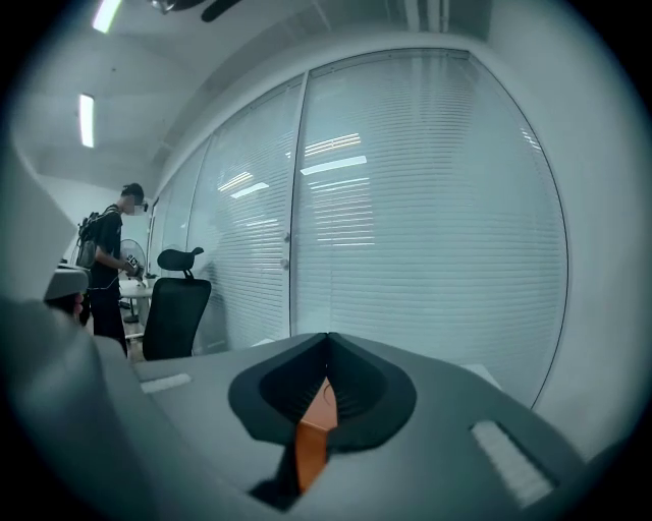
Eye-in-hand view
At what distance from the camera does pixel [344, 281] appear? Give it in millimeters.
495
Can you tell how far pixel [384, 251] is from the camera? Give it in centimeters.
44.8
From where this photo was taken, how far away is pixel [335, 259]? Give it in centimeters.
51.1
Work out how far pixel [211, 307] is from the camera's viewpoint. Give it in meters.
0.817
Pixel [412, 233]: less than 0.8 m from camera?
Yes.
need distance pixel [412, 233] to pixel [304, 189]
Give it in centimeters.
42.5
